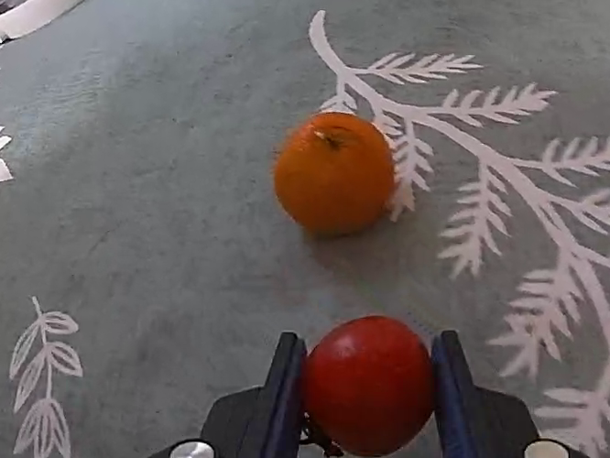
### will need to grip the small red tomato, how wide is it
2.7 centimetres

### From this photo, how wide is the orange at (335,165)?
3.7 centimetres

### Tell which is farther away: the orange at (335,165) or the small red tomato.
the orange

